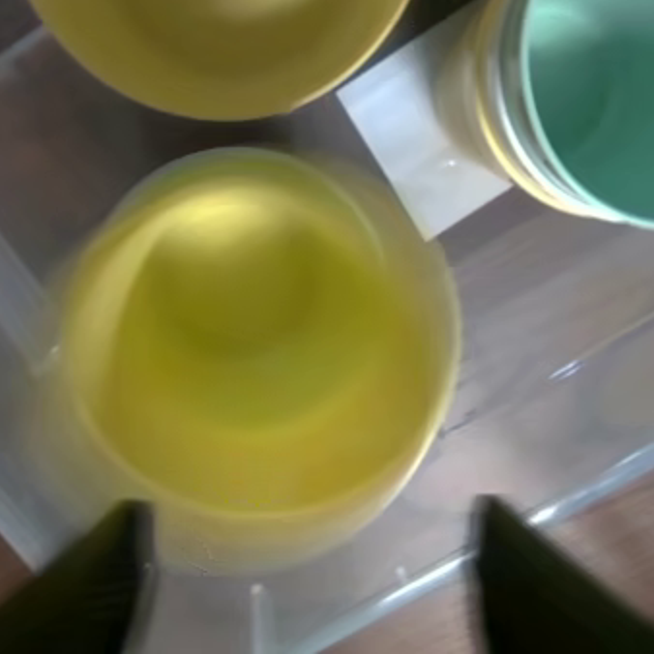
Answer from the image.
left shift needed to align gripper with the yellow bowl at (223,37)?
yes
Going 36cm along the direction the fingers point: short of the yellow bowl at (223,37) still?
no
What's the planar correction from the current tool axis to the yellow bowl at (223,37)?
left 2.5cm and up 6.0cm
